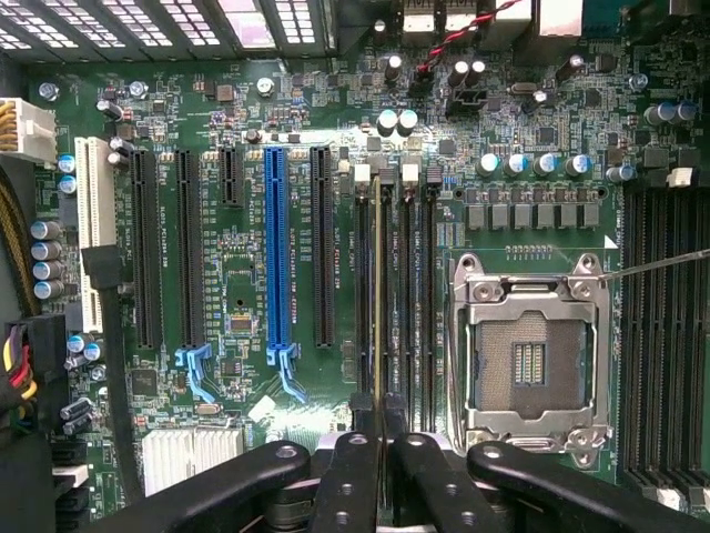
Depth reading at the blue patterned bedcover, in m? not in this picture
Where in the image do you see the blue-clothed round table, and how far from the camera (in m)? no blue-clothed round table in this image
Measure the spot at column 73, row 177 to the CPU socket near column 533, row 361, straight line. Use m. approx. 0.227 metres
